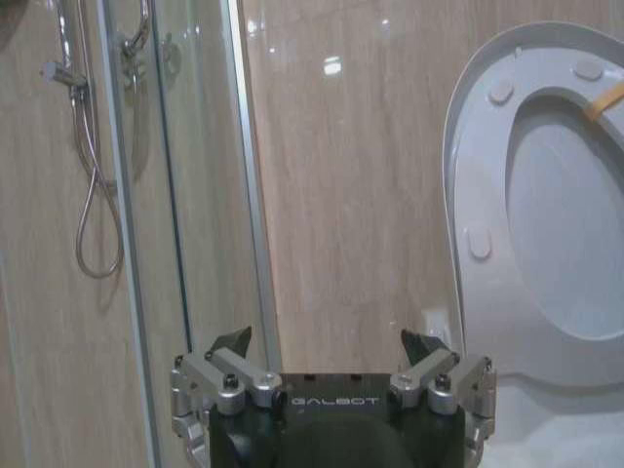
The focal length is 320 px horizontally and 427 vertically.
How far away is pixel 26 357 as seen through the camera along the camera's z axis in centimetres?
101.9

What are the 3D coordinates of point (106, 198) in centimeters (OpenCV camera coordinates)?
(-64.4, -8.8, 95.8)

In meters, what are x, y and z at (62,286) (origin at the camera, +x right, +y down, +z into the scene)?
(-0.811, 0.120, 0.996)

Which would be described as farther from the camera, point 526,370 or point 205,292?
point 205,292

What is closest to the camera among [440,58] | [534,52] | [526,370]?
[526,370]

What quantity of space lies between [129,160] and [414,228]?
2.254ft

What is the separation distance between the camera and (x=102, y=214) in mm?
971

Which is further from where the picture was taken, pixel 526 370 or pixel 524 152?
pixel 524 152

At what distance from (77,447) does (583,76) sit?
1.464 meters

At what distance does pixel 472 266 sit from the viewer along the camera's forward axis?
0.483m

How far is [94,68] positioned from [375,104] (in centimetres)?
83.5

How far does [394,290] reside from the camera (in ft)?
2.861

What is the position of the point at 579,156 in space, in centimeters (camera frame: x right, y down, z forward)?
(45.0, -10.2, 53.0)

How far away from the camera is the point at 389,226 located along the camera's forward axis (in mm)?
878

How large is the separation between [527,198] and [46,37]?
4.497 ft

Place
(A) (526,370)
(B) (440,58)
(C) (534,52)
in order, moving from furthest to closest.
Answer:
(B) (440,58) > (C) (534,52) > (A) (526,370)

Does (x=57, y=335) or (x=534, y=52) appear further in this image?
(x=57, y=335)

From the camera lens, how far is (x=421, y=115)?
0.871 metres

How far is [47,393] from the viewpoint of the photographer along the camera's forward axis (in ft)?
3.307

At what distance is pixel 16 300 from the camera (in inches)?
40.26

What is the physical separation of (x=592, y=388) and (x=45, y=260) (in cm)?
139.6

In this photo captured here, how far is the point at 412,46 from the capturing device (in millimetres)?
872

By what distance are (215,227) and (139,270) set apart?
22.1 cm
